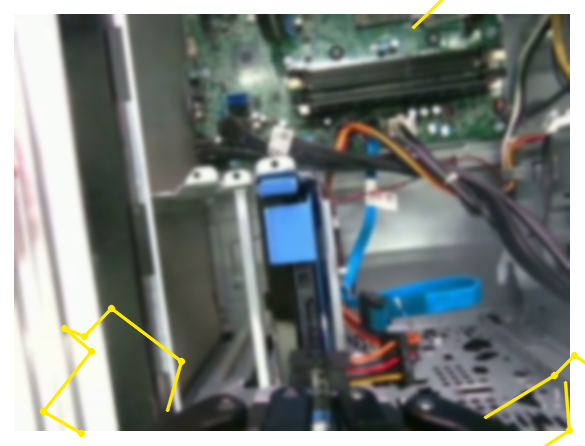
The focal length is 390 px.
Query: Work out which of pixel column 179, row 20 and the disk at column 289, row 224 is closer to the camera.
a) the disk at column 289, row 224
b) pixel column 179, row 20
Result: a
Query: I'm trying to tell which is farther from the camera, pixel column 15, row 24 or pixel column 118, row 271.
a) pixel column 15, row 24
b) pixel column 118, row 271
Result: a
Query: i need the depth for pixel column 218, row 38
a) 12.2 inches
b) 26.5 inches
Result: a
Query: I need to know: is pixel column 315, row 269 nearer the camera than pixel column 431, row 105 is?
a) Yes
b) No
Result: a
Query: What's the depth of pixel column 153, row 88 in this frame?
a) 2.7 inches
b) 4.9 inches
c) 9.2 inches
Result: c
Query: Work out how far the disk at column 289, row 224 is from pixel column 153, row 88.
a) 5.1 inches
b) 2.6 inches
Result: a
